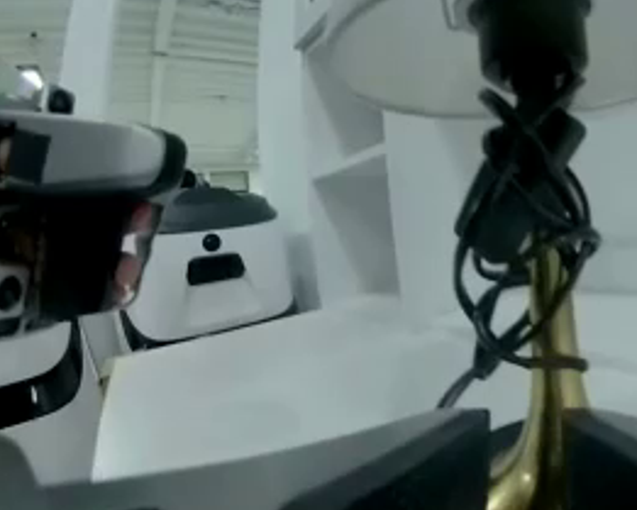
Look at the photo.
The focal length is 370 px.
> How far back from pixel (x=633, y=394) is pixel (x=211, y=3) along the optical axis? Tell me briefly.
Just about 224 centimetres.
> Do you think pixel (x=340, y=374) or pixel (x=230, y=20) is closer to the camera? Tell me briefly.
Pixel (x=340, y=374) is in front.
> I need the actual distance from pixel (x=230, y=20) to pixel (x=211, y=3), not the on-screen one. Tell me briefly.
Somewhere around 25 centimetres.
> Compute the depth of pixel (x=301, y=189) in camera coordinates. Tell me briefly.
It's 143 centimetres away.
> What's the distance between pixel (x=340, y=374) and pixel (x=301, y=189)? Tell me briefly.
About 109 centimetres.
